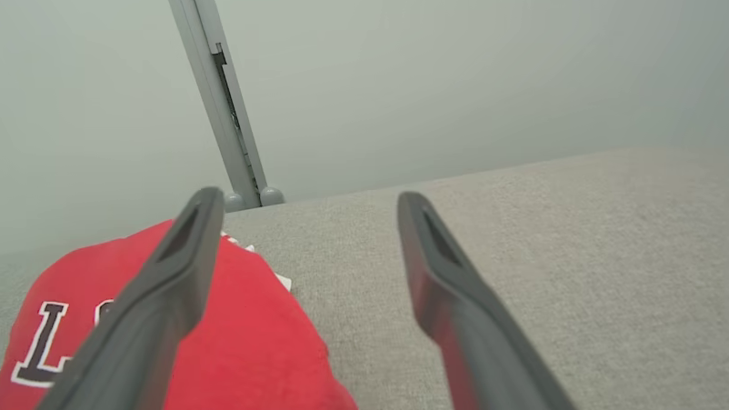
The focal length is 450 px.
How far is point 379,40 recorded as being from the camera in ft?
2.132

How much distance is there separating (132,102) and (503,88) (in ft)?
1.933

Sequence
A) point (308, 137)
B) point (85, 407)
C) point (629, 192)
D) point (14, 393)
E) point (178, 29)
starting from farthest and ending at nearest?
point (308, 137)
point (178, 29)
point (629, 192)
point (14, 393)
point (85, 407)

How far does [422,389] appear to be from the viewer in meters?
0.242

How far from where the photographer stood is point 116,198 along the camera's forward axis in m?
0.766

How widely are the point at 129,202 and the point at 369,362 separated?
67.6 cm

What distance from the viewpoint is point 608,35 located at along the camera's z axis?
65.7 cm

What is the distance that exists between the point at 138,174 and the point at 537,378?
802 mm

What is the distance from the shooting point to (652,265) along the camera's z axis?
11.96 inches

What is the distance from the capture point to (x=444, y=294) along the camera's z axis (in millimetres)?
83

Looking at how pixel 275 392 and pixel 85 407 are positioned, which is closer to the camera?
pixel 85 407

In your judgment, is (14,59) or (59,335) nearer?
(59,335)

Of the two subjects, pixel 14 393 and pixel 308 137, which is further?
pixel 308 137

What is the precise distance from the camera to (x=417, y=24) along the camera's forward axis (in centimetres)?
64.1

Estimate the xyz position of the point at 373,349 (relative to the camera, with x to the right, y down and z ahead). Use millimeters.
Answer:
(4, 85, 268)

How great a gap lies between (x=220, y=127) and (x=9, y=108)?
14.30 inches

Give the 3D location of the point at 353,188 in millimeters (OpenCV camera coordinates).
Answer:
(-22, -29, 774)

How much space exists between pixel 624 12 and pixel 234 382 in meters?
0.713

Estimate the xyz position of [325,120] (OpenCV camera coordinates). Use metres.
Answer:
(-0.064, -0.138, 0.711)

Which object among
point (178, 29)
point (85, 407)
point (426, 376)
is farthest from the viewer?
point (178, 29)

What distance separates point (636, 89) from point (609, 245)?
0.488m

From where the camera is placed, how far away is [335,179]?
76.5cm

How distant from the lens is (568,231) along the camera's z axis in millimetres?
345
